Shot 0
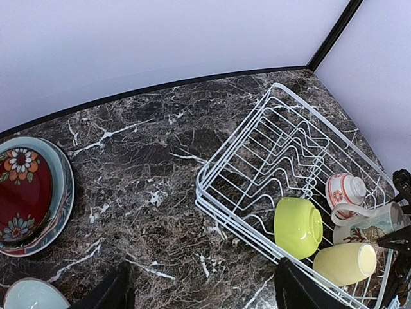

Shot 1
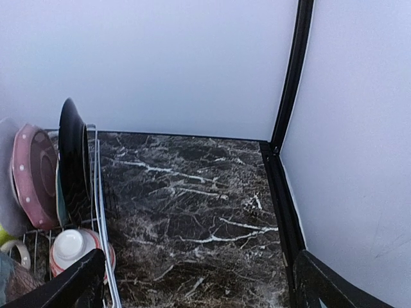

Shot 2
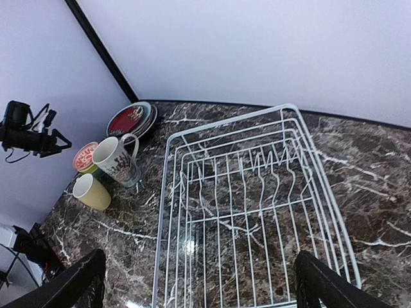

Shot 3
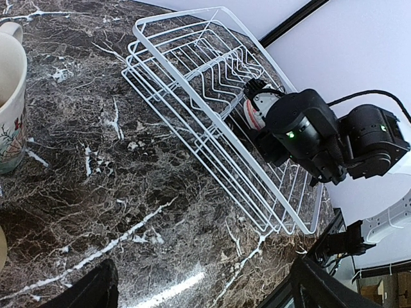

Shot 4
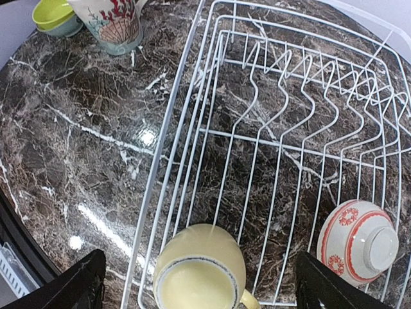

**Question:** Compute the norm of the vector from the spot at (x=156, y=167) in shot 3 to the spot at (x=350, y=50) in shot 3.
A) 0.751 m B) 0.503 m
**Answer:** A

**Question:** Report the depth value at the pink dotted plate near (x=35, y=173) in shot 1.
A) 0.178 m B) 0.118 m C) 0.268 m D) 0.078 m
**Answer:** C

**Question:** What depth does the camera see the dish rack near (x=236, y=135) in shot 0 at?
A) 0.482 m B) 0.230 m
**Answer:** A

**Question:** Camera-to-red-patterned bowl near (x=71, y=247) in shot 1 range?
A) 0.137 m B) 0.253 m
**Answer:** B

